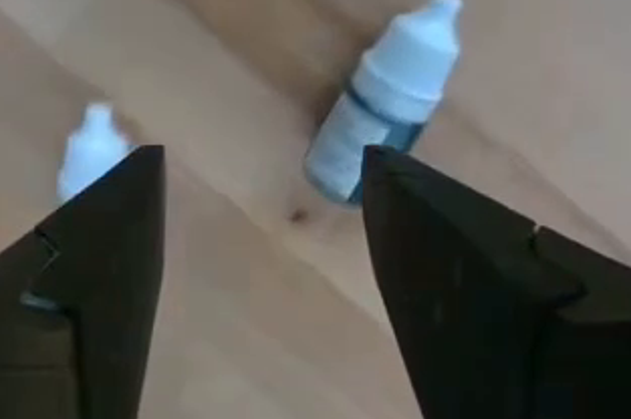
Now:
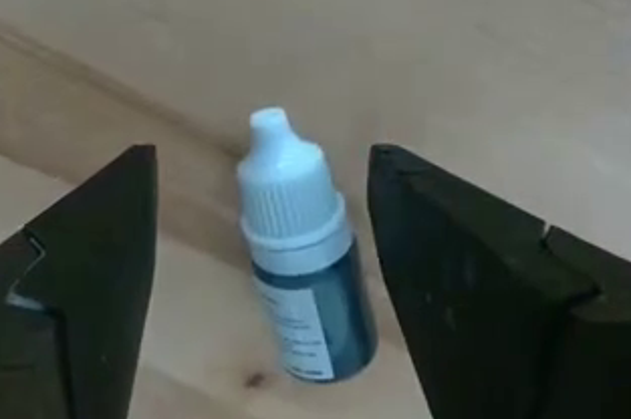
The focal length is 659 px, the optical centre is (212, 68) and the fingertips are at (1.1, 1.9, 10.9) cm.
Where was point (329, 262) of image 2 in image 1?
[417, 120]
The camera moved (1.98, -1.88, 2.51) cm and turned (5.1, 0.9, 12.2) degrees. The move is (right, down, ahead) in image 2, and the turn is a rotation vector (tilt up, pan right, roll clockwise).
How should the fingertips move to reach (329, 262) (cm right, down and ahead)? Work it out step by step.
Match in image 1: (417, 120)
Lens distortion: small
Without the rotation = (417, 120) rotated by (-5.1, -0.9, -12.2) degrees = (420, 135)
Shift in y = 135 - 262 = -127 px
Pixels from centre = 135 - 68 = 67 px
Depth = (focal length * move down - pixels from centre * move ahead) / shift = (659 * (-1.88) - 67 * 2.51) / (-127) = (-1238.92 - 168.17) / (-127) = -1407.09 / (-127) = 11.1 cm
Right of the camera = (x - centre x) * depth / focal length = (329 - 212) * 11.1 / 659 = 2.0 cm
Down from the camera = (y - centre y) * depth / focal length = (262 - 68) * 11.1 / 659 = 3.3 cm
Offset = (right, down, depth) - fingertips = (2.0, 3.3, 11.1) - (1.1, 1.9, 10.9) = (0.9, 1.4, 0.2) cm
Between the fingers? maybe
